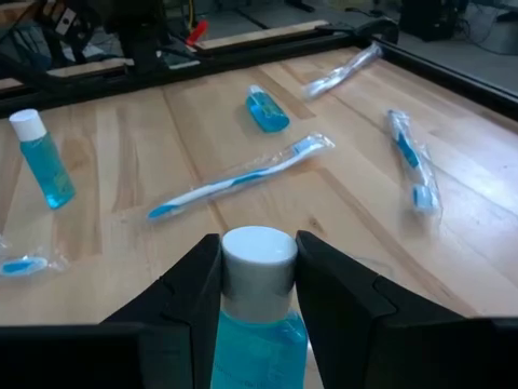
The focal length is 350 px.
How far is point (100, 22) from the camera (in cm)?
37.3
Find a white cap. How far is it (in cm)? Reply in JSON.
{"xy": [259, 249], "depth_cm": 10.2}
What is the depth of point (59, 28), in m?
0.364
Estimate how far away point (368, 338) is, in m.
0.062
